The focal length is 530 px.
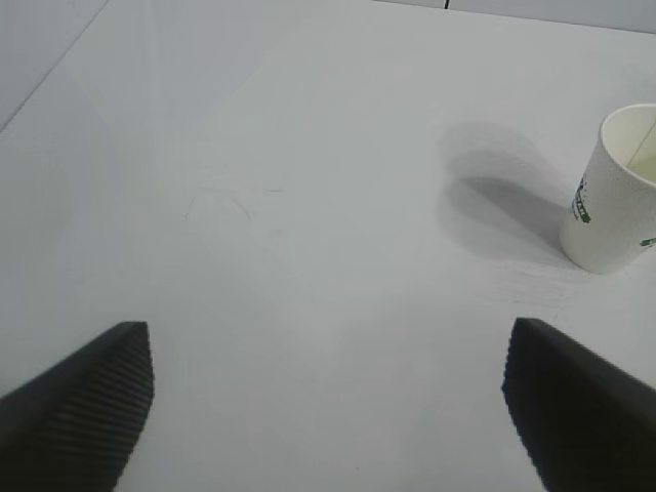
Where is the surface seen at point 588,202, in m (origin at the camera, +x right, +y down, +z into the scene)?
(0.187, -0.022, 0.391)

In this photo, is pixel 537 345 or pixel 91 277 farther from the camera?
pixel 91 277

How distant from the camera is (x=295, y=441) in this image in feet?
1.145

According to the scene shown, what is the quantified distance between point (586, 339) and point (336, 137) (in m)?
0.281

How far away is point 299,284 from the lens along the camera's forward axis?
41.9cm

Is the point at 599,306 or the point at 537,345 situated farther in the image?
the point at 599,306

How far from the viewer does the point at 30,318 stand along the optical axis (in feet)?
1.290

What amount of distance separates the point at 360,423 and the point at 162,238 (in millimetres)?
218

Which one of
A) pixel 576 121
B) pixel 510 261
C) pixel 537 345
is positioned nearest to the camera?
pixel 537 345

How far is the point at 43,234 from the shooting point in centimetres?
43.8

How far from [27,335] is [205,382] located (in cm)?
13.6

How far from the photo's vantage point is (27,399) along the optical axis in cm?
8.5

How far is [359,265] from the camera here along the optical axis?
432mm

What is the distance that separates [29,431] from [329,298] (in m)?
0.339

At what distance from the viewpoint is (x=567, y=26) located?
2.131ft

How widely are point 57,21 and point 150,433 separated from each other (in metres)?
0.455

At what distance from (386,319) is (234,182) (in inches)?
7.37

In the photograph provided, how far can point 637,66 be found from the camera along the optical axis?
60.6 centimetres

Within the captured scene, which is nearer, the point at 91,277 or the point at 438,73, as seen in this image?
the point at 91,277

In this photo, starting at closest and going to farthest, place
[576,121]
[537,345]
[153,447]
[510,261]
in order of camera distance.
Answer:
1. [537,345]
2. [153,447]
3. [510,261]
4. [576,121]

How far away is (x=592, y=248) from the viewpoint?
412 millimetres

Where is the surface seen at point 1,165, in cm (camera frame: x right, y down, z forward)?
(-30.0, -6.0, 48.0)

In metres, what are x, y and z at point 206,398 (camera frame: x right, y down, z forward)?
(-0.088, 0.114, 0.364)
